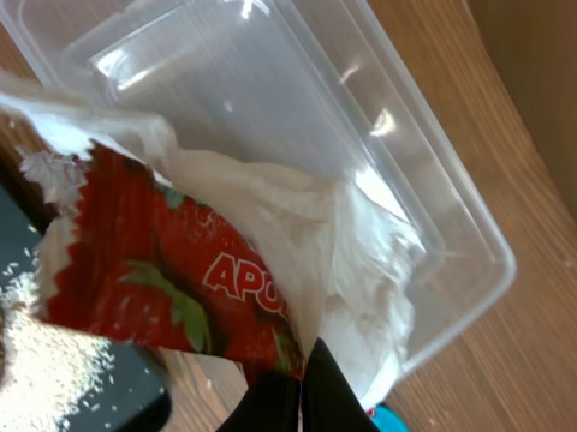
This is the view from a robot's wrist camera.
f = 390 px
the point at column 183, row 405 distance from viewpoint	326 millimeters
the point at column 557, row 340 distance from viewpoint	381 millimeters
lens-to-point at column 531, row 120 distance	361 millimeters
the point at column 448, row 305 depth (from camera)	275 millimeters
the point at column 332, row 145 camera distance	340 millimeters
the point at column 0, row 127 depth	306 millimeters
